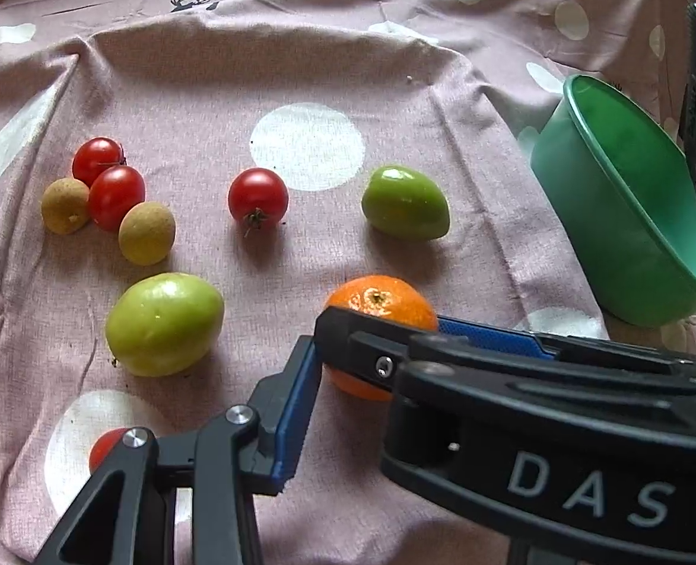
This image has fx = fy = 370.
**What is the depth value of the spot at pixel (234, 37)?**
around 18.7 centimetres

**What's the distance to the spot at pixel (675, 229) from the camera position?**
around 23.2 centimetres

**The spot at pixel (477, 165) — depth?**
around 19.6 centimetres

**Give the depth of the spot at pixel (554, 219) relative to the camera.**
around 17.5 centimetres

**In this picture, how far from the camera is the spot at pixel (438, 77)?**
around 23.2 centimetres

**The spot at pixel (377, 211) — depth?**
around 16.6 centimetres

